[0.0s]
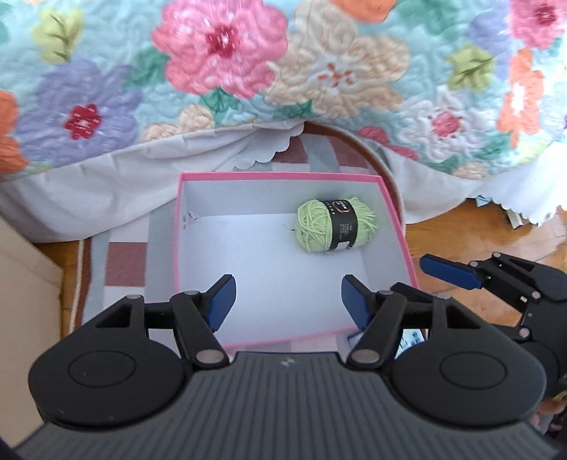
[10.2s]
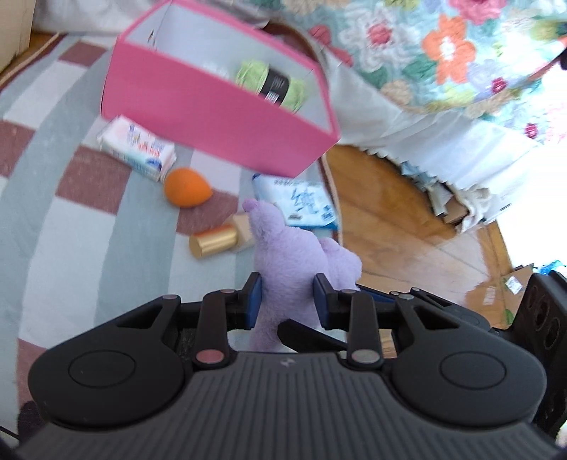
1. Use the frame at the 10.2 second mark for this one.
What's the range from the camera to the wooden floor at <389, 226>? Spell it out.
five hundred forty-eight millimetres
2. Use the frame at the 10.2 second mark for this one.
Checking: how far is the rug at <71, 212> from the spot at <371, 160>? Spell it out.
six hundred forty millimetres
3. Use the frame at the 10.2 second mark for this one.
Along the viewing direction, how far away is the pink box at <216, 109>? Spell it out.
two hundred sixty-one millimetres
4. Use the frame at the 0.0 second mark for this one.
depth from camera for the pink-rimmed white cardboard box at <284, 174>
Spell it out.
three hundred thirty-seven millimetres
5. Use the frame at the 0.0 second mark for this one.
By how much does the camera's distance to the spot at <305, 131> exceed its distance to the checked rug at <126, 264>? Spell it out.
ninety-two millimetres
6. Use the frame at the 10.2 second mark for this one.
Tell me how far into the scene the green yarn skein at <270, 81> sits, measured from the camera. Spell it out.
three hundred seventy-four millimetres
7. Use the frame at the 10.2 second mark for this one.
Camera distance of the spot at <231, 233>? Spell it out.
two hundred fifty-nine millimetres
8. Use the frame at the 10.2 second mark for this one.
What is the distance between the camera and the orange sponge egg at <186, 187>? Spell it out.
two hundred forty-six millimetres
